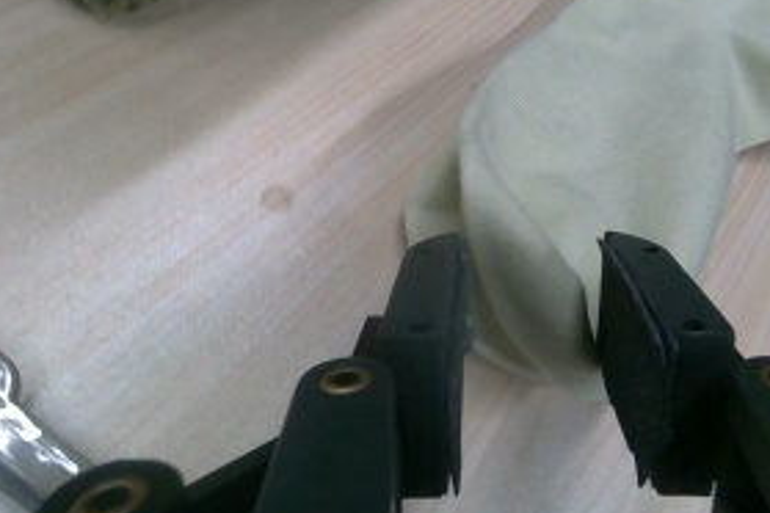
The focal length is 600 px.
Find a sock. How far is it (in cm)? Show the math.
Location: (636, 122)
Endpoints: (515, 52), (720, 220)
Span in the image = sqrt((720 - 515)**2 + (220 - 52)**2) = 265 px
True span ~ 7.1 cm
Depth = focal length * true span / span in the image = 600 * 7.1 / 265 = 16.1 cm
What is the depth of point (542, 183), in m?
0.140
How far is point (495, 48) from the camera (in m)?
0.169
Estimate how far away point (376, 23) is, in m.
0.152
